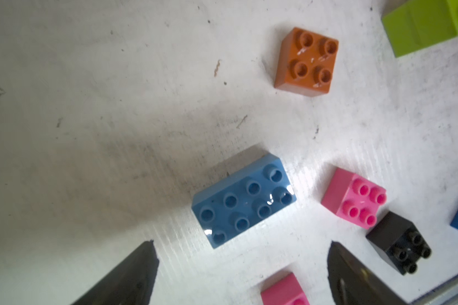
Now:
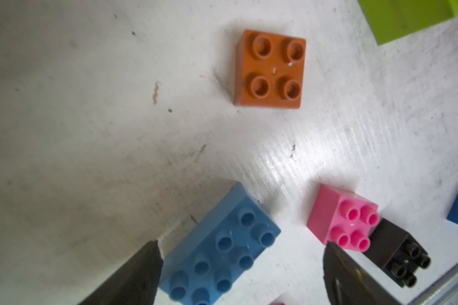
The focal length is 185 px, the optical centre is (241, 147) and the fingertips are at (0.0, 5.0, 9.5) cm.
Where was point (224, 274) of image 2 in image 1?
[245, 216]
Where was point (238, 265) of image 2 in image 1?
[258, 213]
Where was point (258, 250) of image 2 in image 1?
[277, 207]
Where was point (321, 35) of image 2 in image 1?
[349, 42]
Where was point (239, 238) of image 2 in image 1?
[264, 191]
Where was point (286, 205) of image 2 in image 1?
[305, 179]
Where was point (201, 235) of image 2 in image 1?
[236, 179]
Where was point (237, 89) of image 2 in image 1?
[279, 73]
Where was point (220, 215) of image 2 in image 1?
[253, 168]
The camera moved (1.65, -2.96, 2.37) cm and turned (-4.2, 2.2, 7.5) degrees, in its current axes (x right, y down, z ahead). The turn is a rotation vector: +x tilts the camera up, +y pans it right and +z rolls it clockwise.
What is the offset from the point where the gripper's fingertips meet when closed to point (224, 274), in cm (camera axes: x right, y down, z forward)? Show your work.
In image 1: (245, 216)
Lens distortion: small
With the camera's turn undone = (245, 216) rotated by (4.2, -2.2, -7.5) degrees = (246, 200)
Shift in y = 200 - 274 = -74 px
Pixels from centre = 200 - 147 = 53 px
Depth = (focal length * move down - pixels from centre * move ahead) / shift = (185 * (-2.96) - 53 * 2.37) / (-74) = (-547.6 - 125.61) / (-74) = -673.21 / (-74) = 9.1 cm
Right of the camera ~ -0.8 cm
Down from the camera ~ 5.9 cm
From the fingertips = (right, down, depth) - fingertips = (-0.8, 5.9, 9.1) - (0.0, 5.0, 9.5) = (-0.8, 0.9, -0.4) cm
Between the fingers? yes
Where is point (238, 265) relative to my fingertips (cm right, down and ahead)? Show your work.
In image 1: (258, 213)
Lens distortion: small
With the camera's turn undone = (258, 213) rotated by (4.2, -2.2, -7.5) degrees = (258, 196)
Shift in y = 196 - 265 = -69 px
Pixels from centre = 196 - 147 = 49 px
Depth = (focal length * move down - pixels from centre * move ahead) / shift = (185 * (-2.96) - 49 * 2.37) / (-69) = (-547.6 - 116.13) / (-69) = -663.73 / (-69) = 9.6 cm
Right of the camera ~ -0.1 cm
Down from the camera ~ 5.8 cm
From the fingertips = (right, down, depth) - fingertips = (-0.1, 5.8, 9.6) - (0.0, 5.0, 9.5) = (-0.1, 0.8, 0.1) cm
Between the fingers? yes
